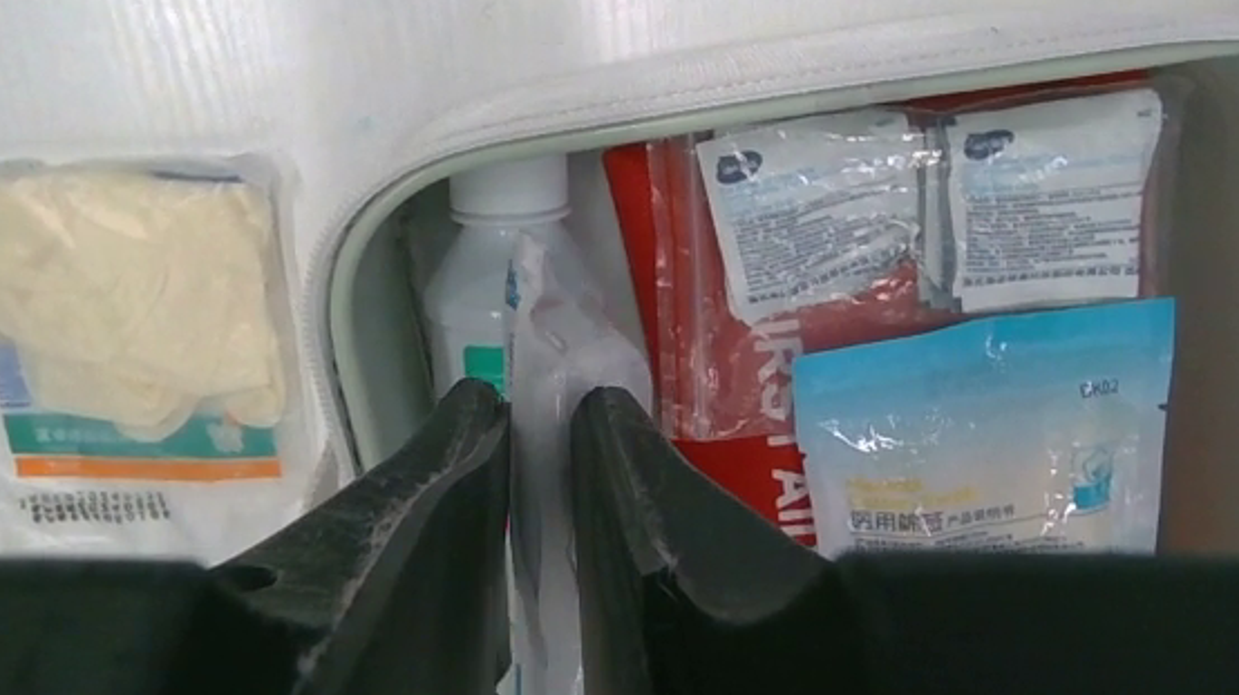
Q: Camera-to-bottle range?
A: 22.4 cm.
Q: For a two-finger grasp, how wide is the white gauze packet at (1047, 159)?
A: 4.4 cm.
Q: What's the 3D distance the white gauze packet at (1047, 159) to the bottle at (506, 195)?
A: 12.6 cm.
